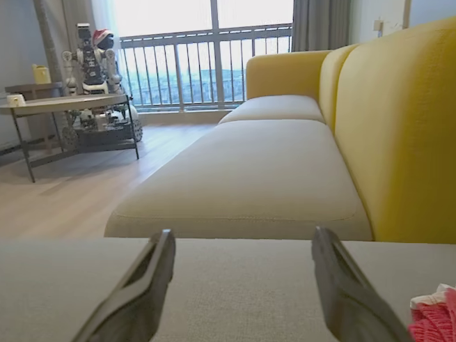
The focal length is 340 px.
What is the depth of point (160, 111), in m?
4.199
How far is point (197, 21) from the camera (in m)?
3.746
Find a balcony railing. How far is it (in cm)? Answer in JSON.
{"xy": [183, 67], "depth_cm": 395.5}
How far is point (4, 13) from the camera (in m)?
2.887
